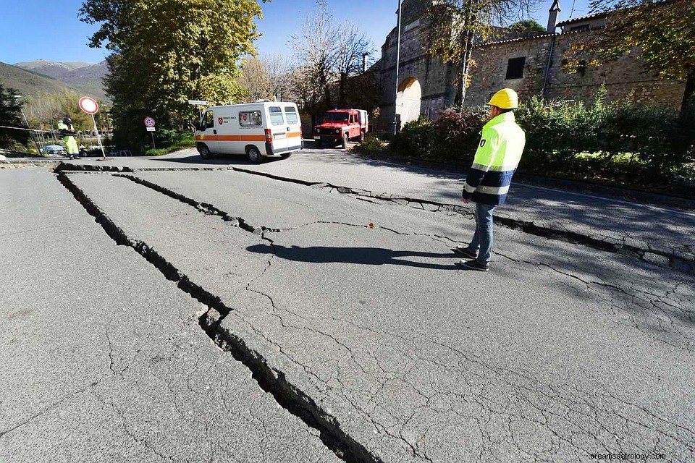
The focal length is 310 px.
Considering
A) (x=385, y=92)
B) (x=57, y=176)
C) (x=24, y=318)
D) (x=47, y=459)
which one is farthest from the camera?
(x=385, y=92)

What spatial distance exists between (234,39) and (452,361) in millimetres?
23772

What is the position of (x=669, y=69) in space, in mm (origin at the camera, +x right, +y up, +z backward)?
(10937, 5524, -10547)

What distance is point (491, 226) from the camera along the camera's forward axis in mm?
3633

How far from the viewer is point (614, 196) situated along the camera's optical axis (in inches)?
288

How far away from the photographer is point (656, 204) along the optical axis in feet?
21.9

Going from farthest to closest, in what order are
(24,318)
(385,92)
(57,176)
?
(385,92), (57,176), (24,318)

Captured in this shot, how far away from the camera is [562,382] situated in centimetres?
209

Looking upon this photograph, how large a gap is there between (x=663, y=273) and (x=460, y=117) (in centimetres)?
851

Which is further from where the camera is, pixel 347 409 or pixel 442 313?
pixel 442 313

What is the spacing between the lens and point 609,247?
440 cm

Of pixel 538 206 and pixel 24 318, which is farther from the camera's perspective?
pixel 538 206

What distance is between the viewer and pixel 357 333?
252cm

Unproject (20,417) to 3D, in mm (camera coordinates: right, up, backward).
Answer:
(-1884, -1071, -1789)

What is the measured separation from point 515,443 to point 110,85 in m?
39.5

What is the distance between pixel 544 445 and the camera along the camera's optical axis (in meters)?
1.68

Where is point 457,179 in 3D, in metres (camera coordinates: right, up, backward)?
(3.30, 1.57, -9.27)

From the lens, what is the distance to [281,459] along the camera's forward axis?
1589 mm

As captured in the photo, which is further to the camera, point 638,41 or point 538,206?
point 638,41

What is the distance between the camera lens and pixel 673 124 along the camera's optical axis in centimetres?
706

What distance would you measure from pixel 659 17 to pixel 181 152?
71.0 ft

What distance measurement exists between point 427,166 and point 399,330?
994 cm

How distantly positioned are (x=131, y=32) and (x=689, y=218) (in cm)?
2916
